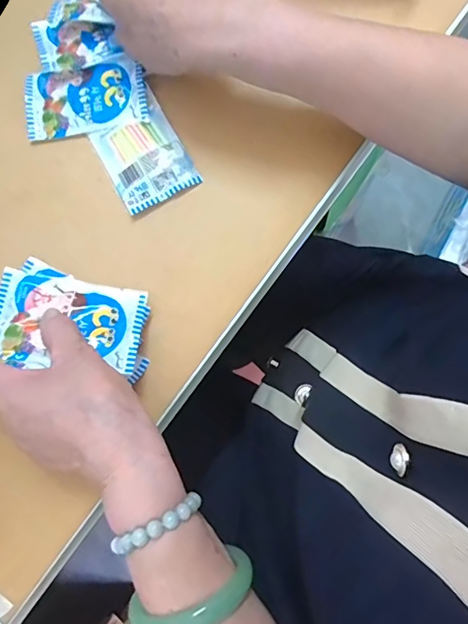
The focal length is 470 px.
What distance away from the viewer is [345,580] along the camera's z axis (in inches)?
9.27

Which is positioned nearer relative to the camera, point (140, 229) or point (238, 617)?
point (238, 617)

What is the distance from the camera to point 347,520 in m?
0.261

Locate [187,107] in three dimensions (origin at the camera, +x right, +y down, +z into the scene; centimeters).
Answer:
(-4.0, -17.4, 40.1)

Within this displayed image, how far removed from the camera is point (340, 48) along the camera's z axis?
307mm

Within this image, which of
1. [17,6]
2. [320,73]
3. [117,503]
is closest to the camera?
[117,503]

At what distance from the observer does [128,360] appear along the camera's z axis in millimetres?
334

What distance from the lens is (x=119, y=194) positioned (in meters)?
0.388

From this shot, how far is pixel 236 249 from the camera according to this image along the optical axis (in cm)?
37.8

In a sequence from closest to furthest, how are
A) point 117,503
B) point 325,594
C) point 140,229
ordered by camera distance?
point 325,594 → point 117,503 → point 140,229

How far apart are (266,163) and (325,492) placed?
25.2cm

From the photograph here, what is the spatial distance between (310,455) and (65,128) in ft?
1.075

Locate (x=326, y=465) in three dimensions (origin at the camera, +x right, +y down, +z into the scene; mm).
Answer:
(59, 99, 302)

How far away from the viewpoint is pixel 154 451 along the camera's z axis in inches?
10.88

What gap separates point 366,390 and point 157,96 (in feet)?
0.970

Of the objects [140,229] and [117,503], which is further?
[140,229]

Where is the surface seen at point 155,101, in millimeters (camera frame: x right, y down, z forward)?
(-67, -177, 398)

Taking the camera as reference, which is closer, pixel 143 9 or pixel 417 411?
pixel 417 411

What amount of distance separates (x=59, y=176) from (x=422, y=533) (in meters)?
0.365

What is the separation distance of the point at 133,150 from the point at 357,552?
33.2 centimetres

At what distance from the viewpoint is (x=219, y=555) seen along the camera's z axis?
290 mm

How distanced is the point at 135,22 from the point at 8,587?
413 millimetres

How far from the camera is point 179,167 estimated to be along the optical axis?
1.274ft
